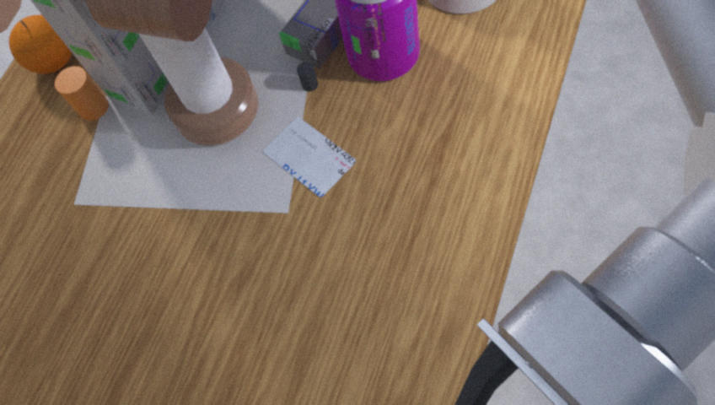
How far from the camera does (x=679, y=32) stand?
0.39 m

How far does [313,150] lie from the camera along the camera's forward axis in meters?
0.71

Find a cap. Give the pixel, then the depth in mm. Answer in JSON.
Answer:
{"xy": [307, 77], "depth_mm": 717}

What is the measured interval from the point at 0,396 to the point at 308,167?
0.36m

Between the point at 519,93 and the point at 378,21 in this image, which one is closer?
the point at 378,21

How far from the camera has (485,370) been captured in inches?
15.32

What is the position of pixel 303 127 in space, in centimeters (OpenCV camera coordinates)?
(-5.6, -7.8, 72.1)

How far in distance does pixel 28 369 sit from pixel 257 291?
0.23 meters

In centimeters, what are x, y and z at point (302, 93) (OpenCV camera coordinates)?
(-6.0, -11.8, 74.1)

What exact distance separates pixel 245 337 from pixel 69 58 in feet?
1.31

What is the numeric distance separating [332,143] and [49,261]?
0.31 meters

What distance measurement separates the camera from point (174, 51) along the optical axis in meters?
0.61

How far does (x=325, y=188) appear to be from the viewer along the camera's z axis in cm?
68.7

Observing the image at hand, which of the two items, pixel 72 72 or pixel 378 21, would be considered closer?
pixel 378 21

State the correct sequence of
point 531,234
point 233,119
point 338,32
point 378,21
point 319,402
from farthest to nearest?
point 531,234
point 338,32
point 233,119
point 378,21
point 319,402

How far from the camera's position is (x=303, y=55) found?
745 mm

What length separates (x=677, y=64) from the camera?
0.39 metres

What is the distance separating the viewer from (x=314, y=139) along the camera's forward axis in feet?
2.34
